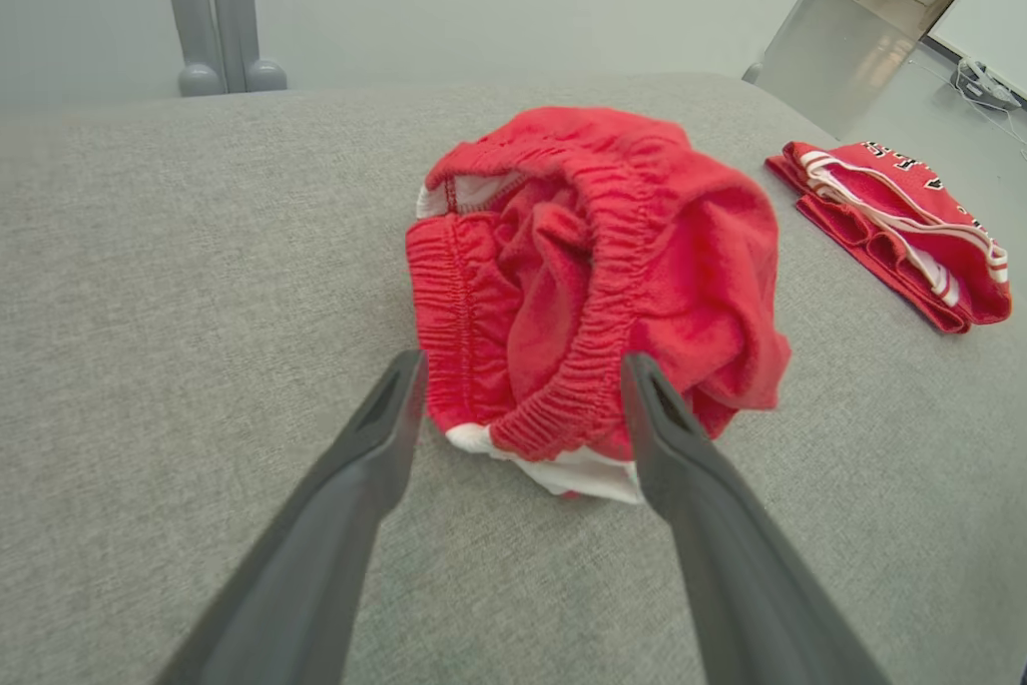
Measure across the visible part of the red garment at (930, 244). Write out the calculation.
Actual span ≈ 16.9 cm
Edge pixels: (814, 146), (1010, 313)
Apparent span = √((1010 - 814)² + (313 - 146)²) = 257 px
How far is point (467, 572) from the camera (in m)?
0.151
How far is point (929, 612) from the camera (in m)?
0.200
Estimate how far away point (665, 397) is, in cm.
9.0
